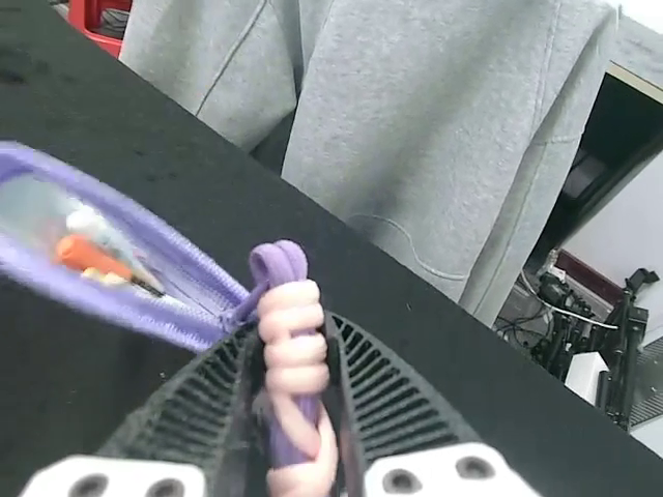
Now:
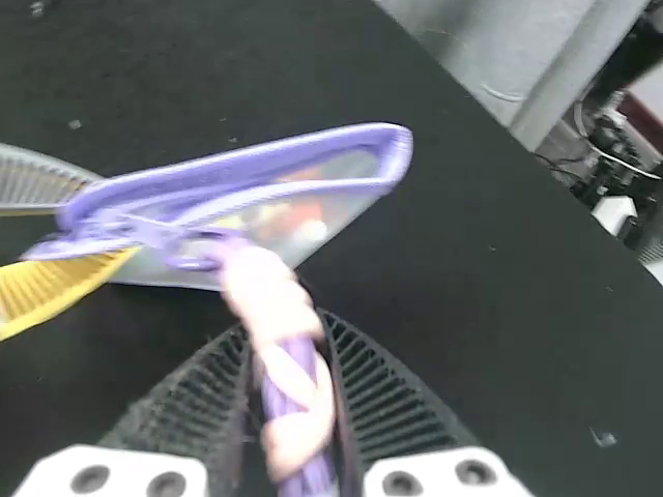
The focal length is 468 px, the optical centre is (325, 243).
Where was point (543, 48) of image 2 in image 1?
[474, 227]
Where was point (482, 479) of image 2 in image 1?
on the gripper
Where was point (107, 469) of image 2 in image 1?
on the gripper
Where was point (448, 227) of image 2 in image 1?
hidden
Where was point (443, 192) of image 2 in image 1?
hidden
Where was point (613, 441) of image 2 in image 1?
out of view
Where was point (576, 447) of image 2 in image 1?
out of view
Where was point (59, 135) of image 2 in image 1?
out of view
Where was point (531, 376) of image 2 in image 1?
out of view
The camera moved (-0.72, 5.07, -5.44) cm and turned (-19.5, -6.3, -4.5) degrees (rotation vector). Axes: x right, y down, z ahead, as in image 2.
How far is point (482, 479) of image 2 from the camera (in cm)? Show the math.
Match in image 1: it moves with the camera, so can't triangulate
Depth by eye ≈ 7.8 cm
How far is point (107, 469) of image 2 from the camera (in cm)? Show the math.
Match in image 1: it moves with the camera, so can't triangulate
Depth by eye ≈ 7.6 cm
